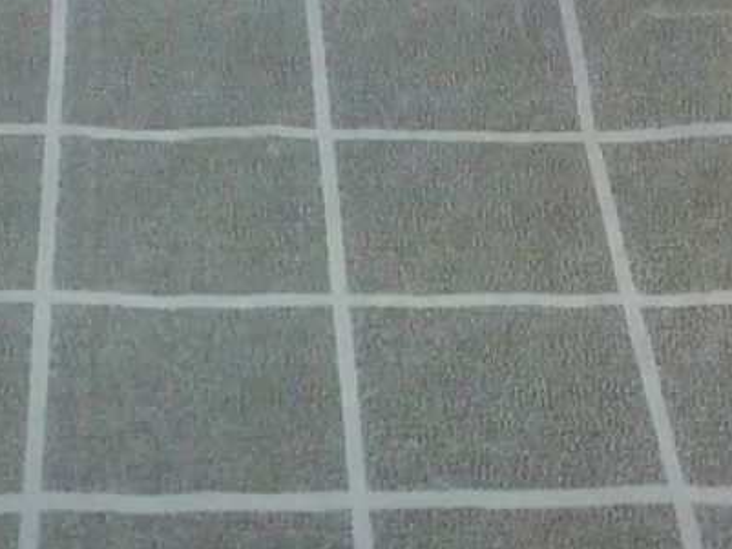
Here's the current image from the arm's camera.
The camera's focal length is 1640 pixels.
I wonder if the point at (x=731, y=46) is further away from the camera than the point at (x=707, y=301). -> Yep.
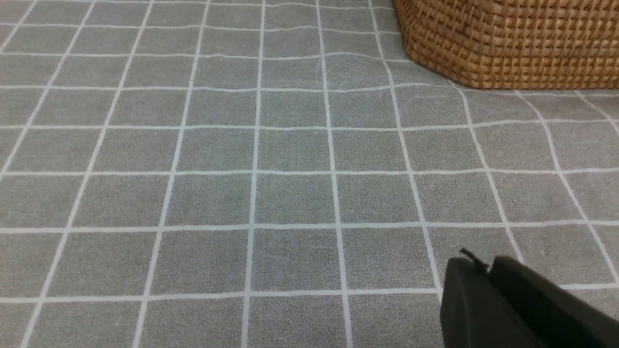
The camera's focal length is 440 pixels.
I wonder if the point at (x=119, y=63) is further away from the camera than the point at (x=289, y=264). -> Yep.
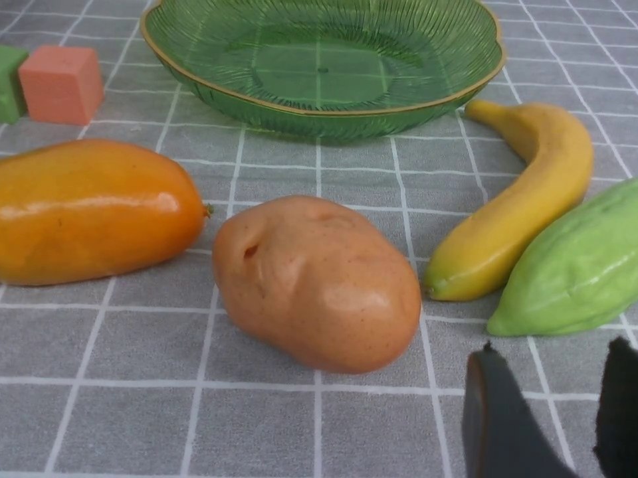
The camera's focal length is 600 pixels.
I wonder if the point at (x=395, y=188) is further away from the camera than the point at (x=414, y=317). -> Yep.
